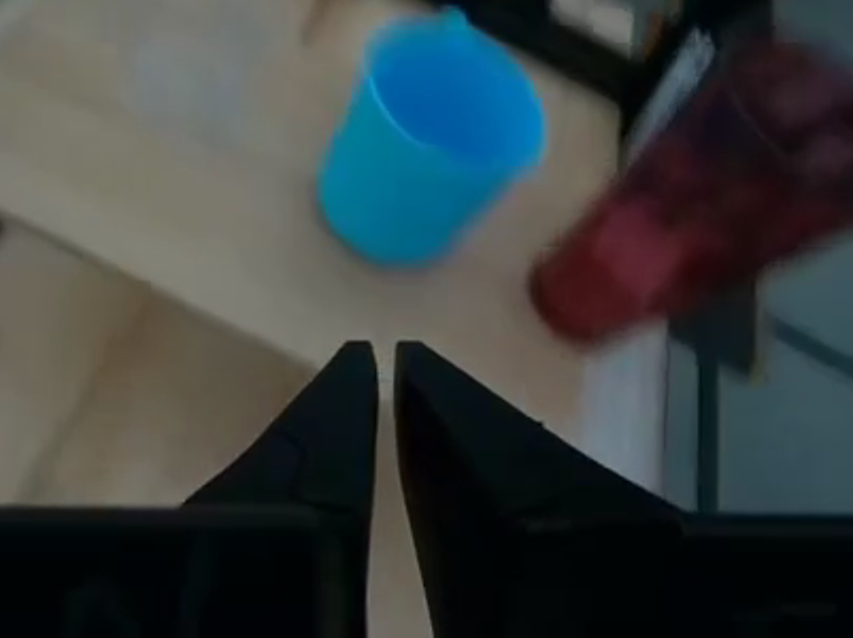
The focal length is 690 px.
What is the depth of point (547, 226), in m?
0.415
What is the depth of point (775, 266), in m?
0.278
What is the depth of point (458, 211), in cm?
31.3
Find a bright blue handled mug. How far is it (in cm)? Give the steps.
Pixel: (452, 84)
Edge pixels: (330, 222), (505, 51)
Size in the image = √((505 − 330)² + (222 − 51)²) = 245 px
Actual size ≈ 11.7 cm
Depth = focal length × actual size ÷ size in the image = 690 × 11.7 ÷ 245 = 33.0 cm
